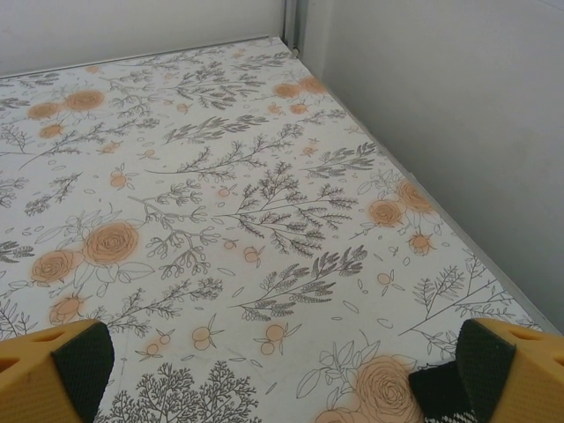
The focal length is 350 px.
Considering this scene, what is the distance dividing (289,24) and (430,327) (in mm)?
459

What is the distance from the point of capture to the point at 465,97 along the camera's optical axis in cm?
36.2

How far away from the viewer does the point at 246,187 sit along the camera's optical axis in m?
0.308

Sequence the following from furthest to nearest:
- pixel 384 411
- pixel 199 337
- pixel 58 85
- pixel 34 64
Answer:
pixel 34 64, pixel 58 85, pixel 199 337, pixel 384 411

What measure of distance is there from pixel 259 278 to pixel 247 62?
1.023ft

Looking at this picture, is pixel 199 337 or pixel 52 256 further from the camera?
pixel 52 256

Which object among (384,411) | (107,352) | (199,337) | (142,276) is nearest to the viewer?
(107,352)

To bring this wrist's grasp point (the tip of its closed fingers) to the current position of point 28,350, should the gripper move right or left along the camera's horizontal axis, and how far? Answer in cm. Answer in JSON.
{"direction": "left", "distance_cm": 5.5}

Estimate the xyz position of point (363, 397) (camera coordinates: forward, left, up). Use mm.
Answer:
(206, -48, -111)

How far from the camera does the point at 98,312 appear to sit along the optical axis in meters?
0.230

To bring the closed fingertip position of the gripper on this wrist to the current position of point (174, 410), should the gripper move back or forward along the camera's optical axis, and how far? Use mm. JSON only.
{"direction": "forward", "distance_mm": 103}

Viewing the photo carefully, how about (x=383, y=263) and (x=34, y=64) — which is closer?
(x=383, y=263)

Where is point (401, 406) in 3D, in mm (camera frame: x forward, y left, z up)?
(204, -70, -116)

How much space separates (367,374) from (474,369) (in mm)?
141

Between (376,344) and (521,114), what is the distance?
0.250 metres

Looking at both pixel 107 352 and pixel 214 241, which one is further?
pixel 214 241

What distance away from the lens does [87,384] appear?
0.084m

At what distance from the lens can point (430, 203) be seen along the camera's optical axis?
310mm

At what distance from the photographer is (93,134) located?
13.49 inches

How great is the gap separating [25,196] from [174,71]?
0.223 m

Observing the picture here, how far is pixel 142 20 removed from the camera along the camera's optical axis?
0.472m

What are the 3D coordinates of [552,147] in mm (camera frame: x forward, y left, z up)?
(298, -233, 55)

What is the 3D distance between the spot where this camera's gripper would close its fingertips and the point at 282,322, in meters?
0.144

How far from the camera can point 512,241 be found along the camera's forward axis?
0.357 metres

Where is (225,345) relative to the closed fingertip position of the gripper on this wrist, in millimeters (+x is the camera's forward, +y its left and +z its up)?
(127, 37, -52)

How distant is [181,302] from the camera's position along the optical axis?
9.34 inches

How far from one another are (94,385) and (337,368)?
16.1 cm
